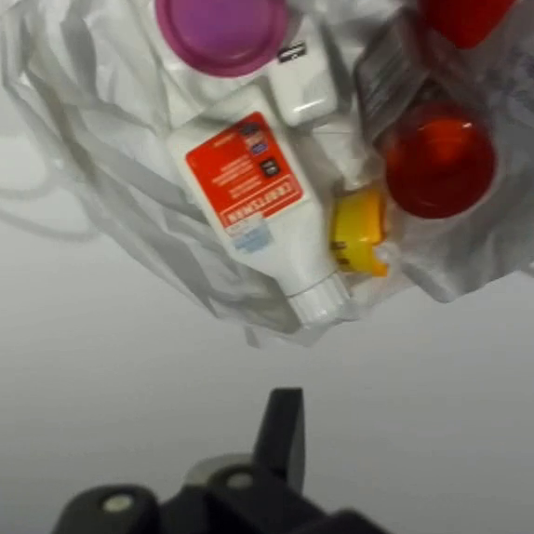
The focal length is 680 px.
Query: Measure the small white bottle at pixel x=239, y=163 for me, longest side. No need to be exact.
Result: 12 cm.
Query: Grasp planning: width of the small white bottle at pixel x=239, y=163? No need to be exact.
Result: 5 cm.
